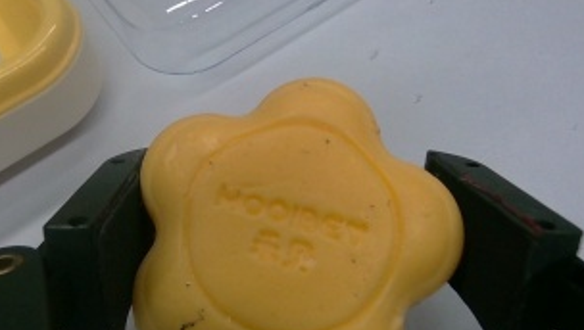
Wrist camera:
(1) How far is the spot at pixel (304, 250) away from the flower-shaped orange soap bar located at (292, 231)? (Use 'none' if it's out of view.)
Solution: ~0.4 centimeters
